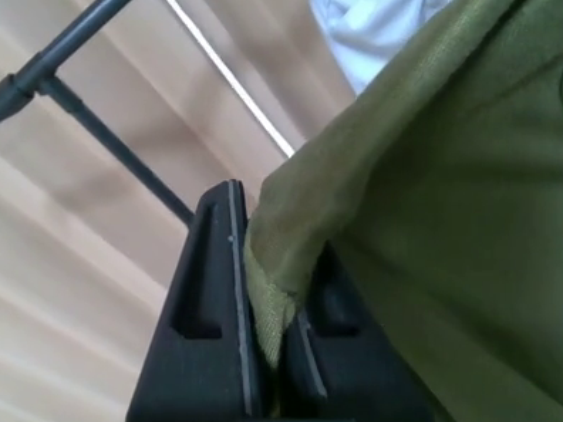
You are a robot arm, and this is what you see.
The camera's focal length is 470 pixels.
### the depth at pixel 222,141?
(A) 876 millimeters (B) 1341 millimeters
A

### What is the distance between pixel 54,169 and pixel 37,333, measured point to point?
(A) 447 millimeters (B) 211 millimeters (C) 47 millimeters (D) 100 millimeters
A

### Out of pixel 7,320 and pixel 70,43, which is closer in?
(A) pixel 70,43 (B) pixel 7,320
A

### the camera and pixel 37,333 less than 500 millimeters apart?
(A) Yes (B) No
B

